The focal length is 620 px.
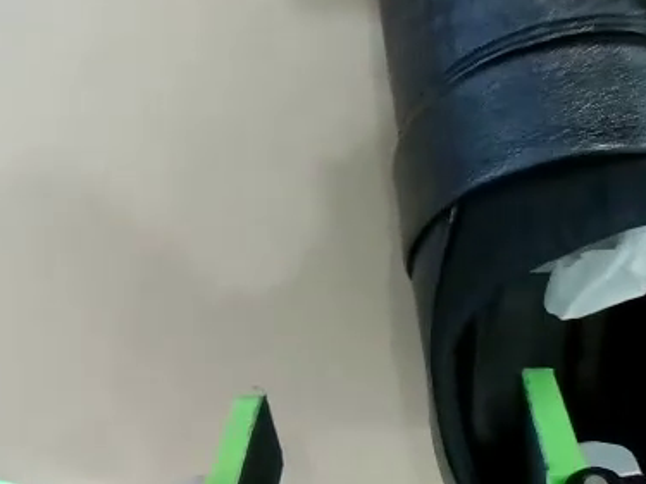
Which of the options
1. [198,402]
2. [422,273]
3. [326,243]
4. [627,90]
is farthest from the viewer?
[198,402]

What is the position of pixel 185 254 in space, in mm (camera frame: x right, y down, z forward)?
(-48, 4, 212)

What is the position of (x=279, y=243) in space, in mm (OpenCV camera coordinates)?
(-14, 1, 208)

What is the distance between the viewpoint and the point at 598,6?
10.9cm

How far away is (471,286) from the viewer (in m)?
0.11

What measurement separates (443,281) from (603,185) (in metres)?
0.03

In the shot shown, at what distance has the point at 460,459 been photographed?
134 mm

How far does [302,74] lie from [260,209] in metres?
0.05

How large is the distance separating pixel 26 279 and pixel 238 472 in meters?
0.15

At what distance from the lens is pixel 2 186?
0.683 ft

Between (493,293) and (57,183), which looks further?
(57,183)

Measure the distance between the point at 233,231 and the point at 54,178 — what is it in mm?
67

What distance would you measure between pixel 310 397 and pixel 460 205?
13.7cm

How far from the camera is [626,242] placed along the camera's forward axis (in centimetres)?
10.8

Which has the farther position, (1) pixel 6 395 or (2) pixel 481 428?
(1) pixel 6 395

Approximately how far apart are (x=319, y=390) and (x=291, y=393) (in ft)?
0.03

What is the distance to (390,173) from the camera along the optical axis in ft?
0.65

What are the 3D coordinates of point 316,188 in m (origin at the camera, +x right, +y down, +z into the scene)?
(-0.002, -0.017, 0.201)

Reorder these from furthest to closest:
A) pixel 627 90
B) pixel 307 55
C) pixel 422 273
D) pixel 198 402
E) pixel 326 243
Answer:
pixel 198 402 → pixel 326 243 → pixel 307 55 → pixel 422 273 → pixel 627 90

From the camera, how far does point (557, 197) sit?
10.2 cm

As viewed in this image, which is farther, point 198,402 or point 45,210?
point 198,402

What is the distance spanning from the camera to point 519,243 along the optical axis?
0.10 m

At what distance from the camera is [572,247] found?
0.328 ft
